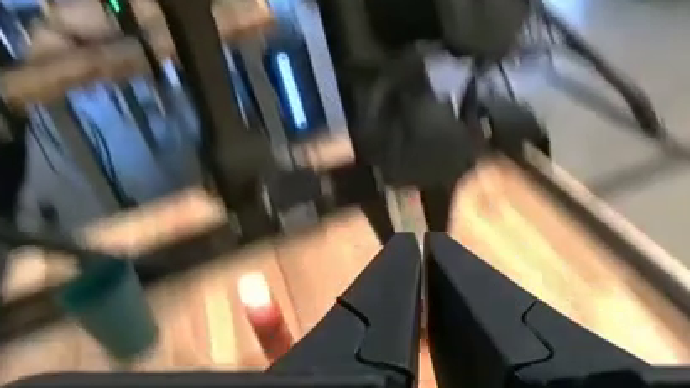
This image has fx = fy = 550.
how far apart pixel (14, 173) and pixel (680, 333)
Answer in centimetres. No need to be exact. 189 cm
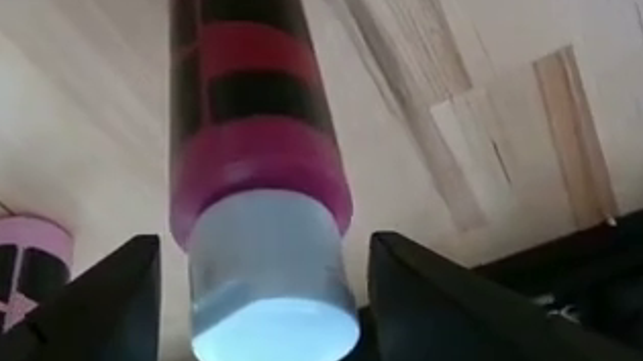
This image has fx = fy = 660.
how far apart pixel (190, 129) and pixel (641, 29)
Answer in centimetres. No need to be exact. 15 cm
